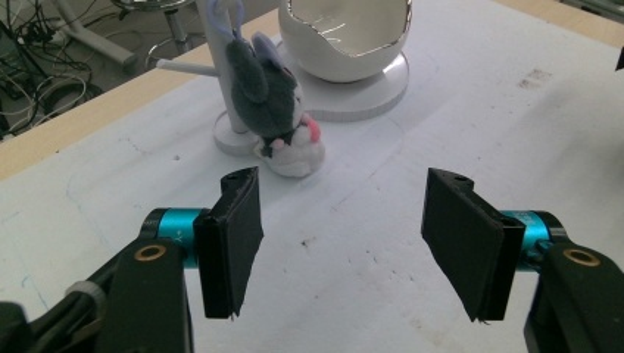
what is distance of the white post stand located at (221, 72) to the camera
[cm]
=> 25.5 cm or so.
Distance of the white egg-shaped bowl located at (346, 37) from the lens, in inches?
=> Estimated at 14.4 in.
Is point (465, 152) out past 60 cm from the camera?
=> no
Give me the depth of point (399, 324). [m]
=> It's 0.229 m away.
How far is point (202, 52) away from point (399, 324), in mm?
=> It comes to 409 mm.
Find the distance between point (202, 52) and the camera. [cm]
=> Its depth is about 43.9 cm.
